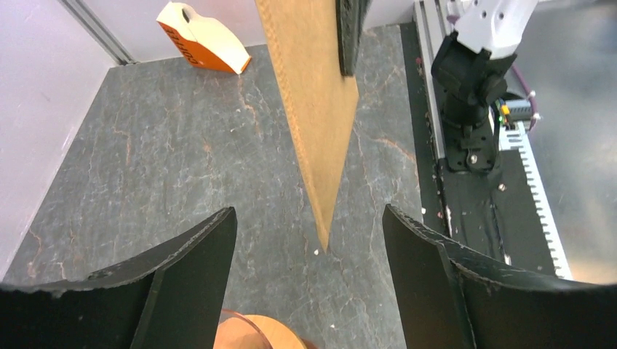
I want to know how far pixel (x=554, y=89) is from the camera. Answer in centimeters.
48.9 cm
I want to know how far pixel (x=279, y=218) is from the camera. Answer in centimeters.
48.5 cm
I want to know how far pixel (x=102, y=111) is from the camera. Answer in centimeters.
70.2 cm
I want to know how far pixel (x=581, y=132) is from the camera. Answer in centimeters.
44.7 cm
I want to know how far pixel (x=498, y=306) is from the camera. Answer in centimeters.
5.8 cm
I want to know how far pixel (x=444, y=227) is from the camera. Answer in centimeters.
43.1 cm
